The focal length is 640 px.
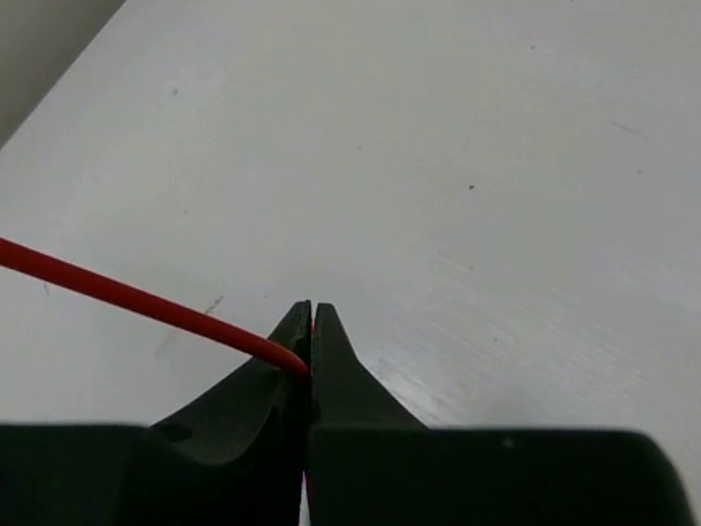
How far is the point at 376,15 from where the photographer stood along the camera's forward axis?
1.369ft

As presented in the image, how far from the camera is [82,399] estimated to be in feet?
1.218

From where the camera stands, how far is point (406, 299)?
31.3 cm

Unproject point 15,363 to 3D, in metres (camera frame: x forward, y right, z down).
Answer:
(0.410, -0.220, 0.066)

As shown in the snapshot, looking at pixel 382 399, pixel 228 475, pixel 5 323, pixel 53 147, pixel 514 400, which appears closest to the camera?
pixel 228 475

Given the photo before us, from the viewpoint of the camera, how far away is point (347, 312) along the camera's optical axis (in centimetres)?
32.3

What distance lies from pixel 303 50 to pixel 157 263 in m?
0.176

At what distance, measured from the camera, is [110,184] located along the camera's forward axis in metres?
0.454

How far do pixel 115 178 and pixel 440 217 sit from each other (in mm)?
255

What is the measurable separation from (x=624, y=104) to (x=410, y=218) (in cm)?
12.0

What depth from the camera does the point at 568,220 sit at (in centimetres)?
29.6

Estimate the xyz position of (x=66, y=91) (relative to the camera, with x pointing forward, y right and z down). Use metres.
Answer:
(0.540, -0.248, -0.150)

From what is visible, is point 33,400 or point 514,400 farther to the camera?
point 33,400

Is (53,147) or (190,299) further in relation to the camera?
(53,147)

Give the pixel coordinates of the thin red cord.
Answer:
(18,260)

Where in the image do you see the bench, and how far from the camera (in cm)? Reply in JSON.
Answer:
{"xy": [535, 97], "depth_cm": 33.4}

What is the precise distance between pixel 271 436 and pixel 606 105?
29.2 cm

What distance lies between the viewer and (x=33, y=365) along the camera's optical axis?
0.402m

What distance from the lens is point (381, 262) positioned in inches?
12.92
